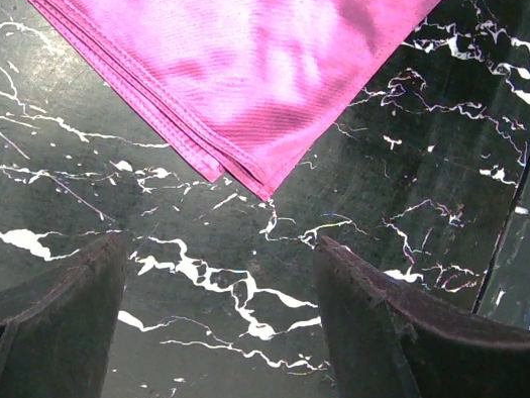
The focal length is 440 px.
**Is 7 cm more than the distance from the fingertips to the cloth seen at [236, 35]? True or false?**
false

